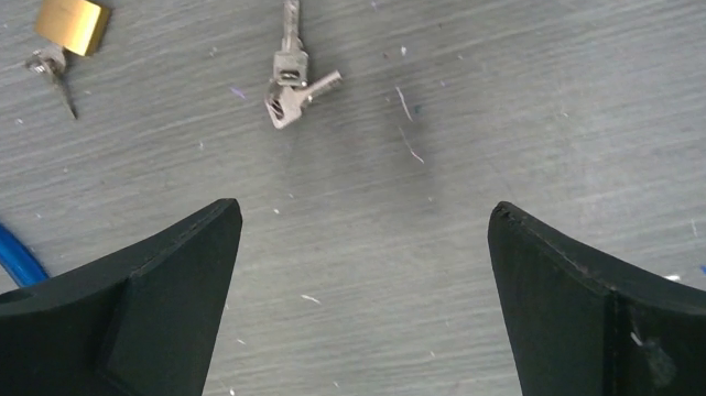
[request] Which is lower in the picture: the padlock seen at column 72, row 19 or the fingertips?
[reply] the fingertips
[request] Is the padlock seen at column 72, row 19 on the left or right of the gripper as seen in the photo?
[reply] left
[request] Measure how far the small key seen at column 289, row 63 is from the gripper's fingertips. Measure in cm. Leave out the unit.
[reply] 10.5
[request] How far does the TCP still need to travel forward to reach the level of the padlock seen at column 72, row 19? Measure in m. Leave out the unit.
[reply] 0.113
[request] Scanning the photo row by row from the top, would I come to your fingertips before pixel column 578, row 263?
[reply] yes
